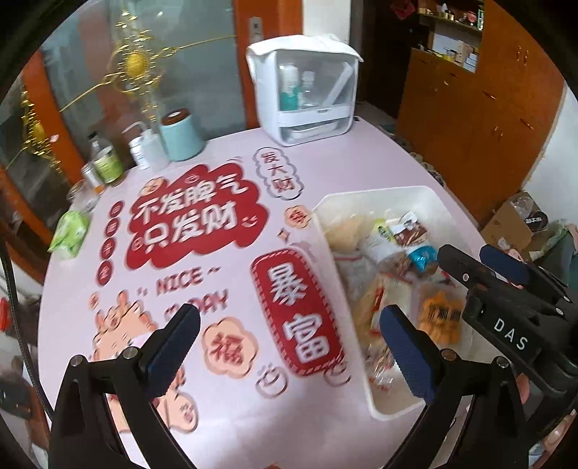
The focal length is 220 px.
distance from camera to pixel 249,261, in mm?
I'd say 365 mm.
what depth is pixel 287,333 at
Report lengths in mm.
Looks like 296 mm.
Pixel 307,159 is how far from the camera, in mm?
I'd estimate 522 mm.
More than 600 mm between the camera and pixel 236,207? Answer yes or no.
No.
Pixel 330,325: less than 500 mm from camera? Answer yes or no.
Yes.
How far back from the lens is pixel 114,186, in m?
I'd say 0.515 m.
